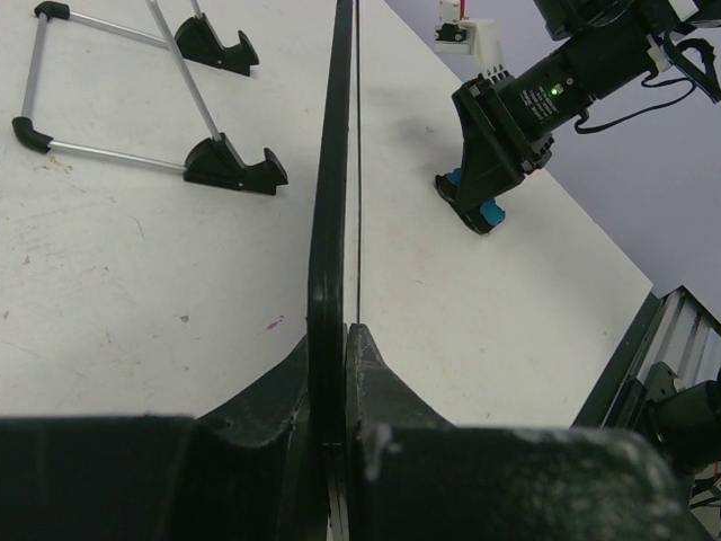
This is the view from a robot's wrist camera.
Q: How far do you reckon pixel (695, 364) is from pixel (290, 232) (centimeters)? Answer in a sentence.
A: It comes to 51.5 cm.
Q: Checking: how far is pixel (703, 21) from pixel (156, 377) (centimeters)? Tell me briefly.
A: About 41.8 cm, straight-line.
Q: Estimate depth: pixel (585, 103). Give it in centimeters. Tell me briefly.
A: Looks like 40.6 cm.
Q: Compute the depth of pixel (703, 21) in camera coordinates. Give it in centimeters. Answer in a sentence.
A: The depth is 33.3 cm.
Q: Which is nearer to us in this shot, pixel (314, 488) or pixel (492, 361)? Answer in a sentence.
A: Pixel (314, 488) is in front.
